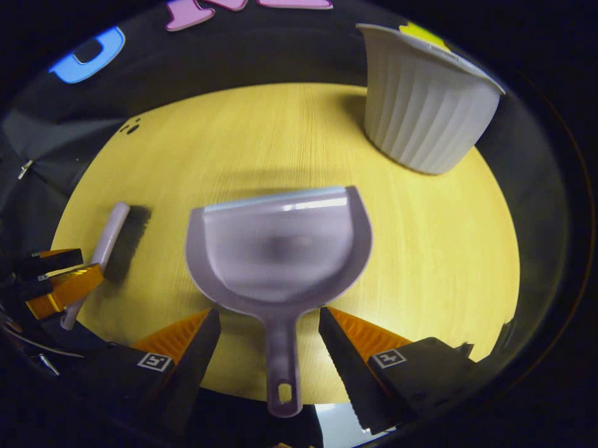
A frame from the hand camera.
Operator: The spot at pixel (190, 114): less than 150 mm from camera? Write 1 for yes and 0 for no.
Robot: 0
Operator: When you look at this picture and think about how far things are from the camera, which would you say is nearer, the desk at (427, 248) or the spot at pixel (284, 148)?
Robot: The desk at (427, 248).
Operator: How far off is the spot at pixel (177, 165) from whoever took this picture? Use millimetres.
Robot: ~276 mm.
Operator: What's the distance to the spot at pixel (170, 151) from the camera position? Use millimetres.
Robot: ~294 mm.
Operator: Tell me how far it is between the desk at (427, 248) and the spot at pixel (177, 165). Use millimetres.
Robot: ~401 mm.
